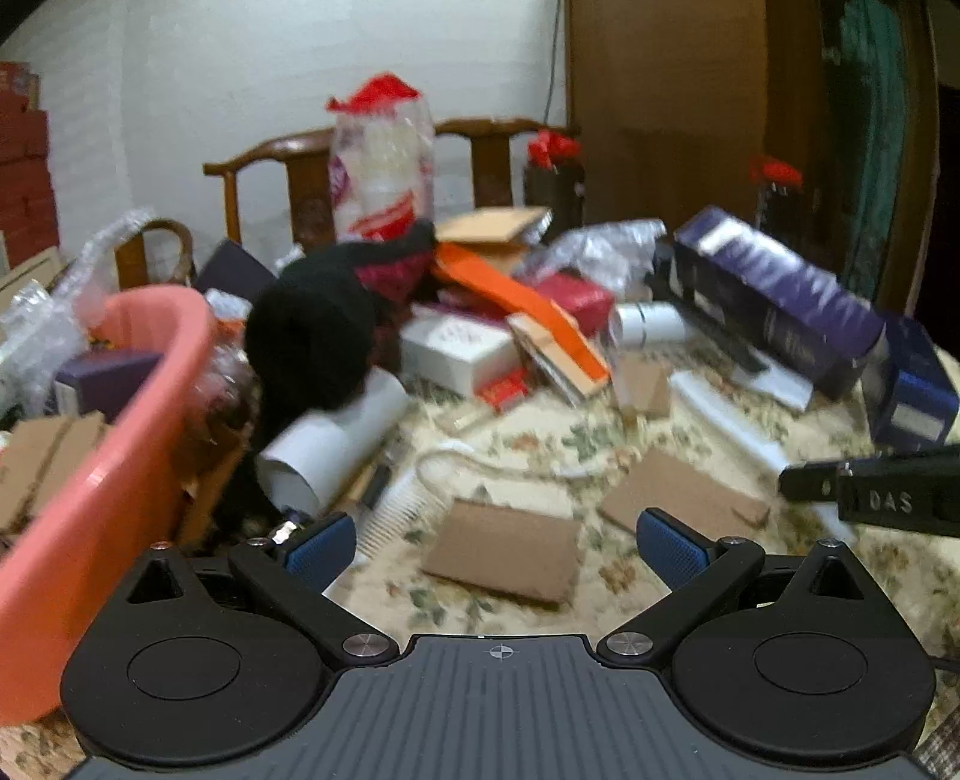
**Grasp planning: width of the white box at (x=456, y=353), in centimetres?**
It measures about 8.4 cm.

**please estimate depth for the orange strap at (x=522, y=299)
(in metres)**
It's roughly 0.323 m from the lens.

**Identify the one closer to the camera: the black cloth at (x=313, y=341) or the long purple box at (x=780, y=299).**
Looks like the black cloth.

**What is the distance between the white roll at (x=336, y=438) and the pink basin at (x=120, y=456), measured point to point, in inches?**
I'd say 4.9 in.

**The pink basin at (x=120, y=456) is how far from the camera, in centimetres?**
Its depth is about 9.9 cm.

